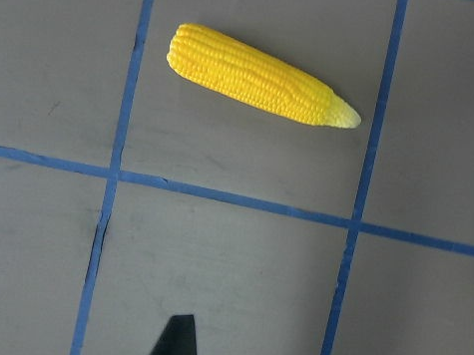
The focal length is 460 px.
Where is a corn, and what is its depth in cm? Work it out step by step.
Location: (205, 56)
Endpoints: (170, 42), (359, 121)
Apparent size = √((359 − 170)² + (121 − 42)²) = 205 px
True size ≈ 18.3 cm
Distance = focal length × true size ÷ apparent size = 460 × 18.3 ÷ 205 = 41.1 cm
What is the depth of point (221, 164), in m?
0.446
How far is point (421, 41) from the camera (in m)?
0.439
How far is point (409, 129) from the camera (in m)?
0.443
